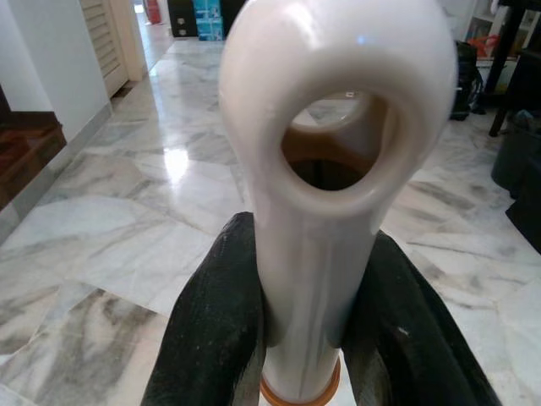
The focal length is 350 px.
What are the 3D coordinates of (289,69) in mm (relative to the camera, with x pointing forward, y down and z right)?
(64, -24, 3)

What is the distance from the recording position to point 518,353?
883 millimetres

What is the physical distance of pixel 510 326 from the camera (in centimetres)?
94.3

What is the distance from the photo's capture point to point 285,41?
6.2cm

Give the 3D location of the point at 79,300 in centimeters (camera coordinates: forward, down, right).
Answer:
(100.2, 29.2, -57.1)

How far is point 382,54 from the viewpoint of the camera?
2.45 inches

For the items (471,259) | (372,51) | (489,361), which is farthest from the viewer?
(471,259)

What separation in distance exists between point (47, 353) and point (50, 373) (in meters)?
0.057

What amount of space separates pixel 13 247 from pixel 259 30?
1454 millimetres

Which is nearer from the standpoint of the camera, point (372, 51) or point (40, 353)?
point (372, 51)

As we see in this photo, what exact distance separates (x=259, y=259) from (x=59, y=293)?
1.184 m

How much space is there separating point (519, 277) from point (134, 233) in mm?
1299

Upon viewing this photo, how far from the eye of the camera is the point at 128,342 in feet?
2.951

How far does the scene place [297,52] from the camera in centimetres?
6.2

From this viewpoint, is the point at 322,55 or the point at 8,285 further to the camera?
the point at 8,285

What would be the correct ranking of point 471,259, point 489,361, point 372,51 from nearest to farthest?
point 372,51
point 489,361
point 471,259

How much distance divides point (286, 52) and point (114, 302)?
1096mm

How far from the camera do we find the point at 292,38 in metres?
0.061

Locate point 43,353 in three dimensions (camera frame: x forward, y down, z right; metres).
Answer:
(0.875, 0.389, -0.592)

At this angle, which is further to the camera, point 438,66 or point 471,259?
point 471,259

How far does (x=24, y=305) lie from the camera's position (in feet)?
3.246

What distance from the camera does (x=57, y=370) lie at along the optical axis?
2.759 ft
